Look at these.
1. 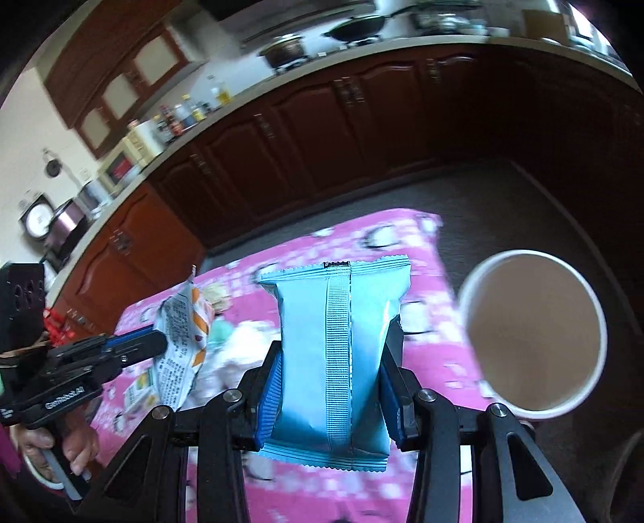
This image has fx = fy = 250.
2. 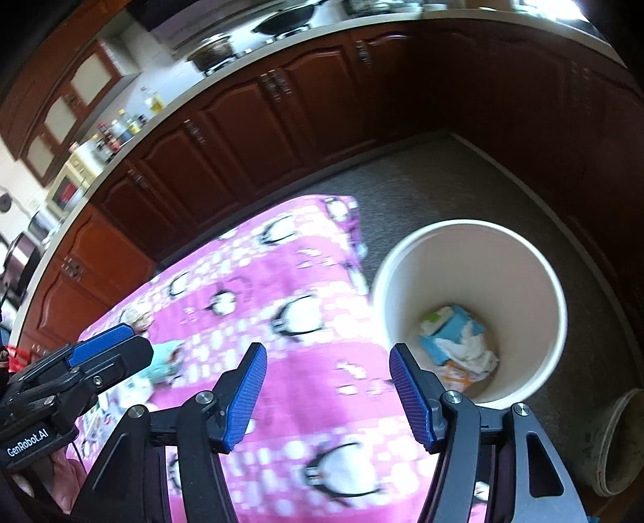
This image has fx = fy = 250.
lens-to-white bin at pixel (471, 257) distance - 359 mm.
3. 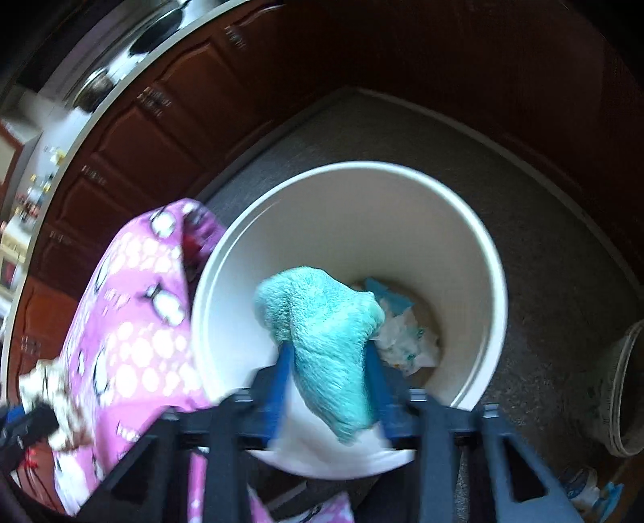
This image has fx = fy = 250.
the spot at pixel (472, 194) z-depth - 622 mm.
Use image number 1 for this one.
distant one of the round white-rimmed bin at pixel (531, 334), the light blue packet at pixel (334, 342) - The round white-rimmed bin.
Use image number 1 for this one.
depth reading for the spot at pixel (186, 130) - 1126 mm.
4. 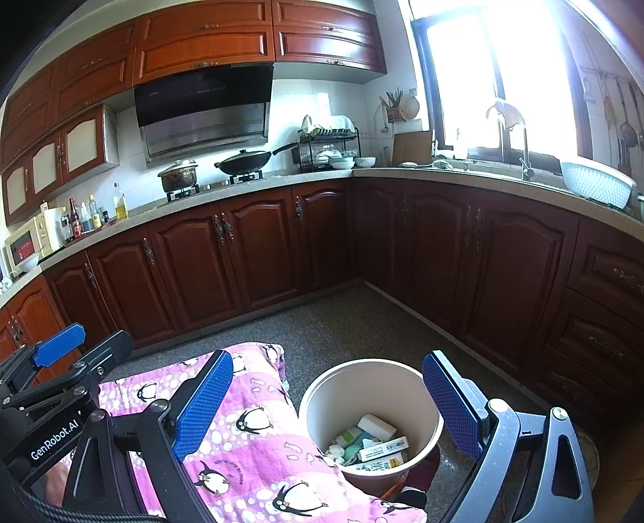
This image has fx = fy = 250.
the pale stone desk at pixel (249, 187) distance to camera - 1157 mm.
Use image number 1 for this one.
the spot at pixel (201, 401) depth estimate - 230 mm.
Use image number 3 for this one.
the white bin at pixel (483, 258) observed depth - 151 mm.
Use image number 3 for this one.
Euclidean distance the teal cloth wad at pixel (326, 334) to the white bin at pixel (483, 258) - 127 mm.
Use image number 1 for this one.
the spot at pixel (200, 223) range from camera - 1375 mm.
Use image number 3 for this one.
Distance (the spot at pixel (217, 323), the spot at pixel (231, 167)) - 1121 mm.
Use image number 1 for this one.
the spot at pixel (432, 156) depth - 1104 mm.
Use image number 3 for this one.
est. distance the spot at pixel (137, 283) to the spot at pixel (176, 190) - 1070 mm.
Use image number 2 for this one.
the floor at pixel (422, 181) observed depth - 1037 mm.
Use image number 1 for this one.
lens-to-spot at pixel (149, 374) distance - 333 mm.
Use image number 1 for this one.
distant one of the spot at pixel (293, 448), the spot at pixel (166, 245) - The spot at pixel (166, 245).
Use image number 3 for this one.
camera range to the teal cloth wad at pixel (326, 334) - 114 mm.
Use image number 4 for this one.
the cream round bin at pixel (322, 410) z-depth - 499 mm.
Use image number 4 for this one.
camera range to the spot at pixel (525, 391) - 710 mm.
